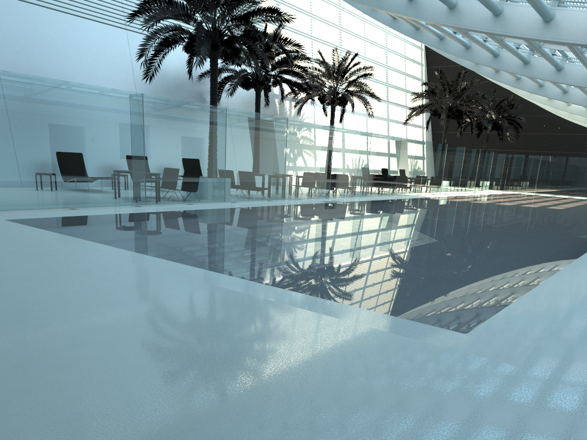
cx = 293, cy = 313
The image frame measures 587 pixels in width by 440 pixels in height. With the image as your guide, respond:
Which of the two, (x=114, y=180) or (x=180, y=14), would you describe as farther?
(x=180, y=14)

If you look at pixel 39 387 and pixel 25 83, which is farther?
pixel 25 83

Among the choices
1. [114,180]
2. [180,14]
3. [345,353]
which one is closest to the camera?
[345,353]

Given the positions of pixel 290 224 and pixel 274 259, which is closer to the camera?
pixel 274 259

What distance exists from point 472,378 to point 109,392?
2275 millimetres

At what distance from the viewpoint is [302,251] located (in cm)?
782

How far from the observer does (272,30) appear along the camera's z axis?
83.9ft

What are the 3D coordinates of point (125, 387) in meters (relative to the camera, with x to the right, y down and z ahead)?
(-0.97, 0.43, 2.90)

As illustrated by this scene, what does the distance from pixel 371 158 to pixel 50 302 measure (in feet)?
61.8

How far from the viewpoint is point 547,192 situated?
118 feet

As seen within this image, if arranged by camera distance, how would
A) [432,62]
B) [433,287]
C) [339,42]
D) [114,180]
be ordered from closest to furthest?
[433,287] < [114,180] < [339,42] < [432,62]

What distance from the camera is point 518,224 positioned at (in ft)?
45.6

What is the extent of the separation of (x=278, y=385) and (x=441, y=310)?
8.45 feet

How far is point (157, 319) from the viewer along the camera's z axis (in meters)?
4.11

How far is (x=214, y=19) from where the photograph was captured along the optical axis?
42.1 ft

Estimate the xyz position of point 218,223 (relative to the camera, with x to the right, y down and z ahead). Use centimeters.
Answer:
(-157, -187, 1049)

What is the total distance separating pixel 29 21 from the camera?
16133 mm

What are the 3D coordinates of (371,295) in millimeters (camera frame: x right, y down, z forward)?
(853, -192, 5446)

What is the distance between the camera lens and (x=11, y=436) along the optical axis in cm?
234

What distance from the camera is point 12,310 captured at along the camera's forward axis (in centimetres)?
412

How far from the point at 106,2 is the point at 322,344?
19.9 m

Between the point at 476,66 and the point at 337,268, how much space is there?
62.2ft

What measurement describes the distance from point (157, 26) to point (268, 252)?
56.2 ft
